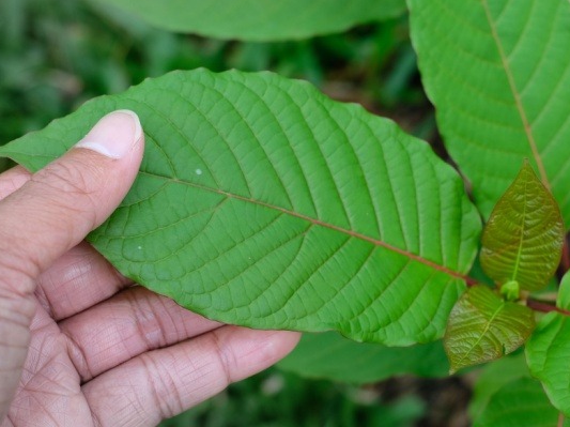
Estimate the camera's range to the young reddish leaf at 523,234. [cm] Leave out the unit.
31.4
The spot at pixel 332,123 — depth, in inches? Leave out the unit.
12.8
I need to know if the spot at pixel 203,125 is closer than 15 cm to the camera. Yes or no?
no
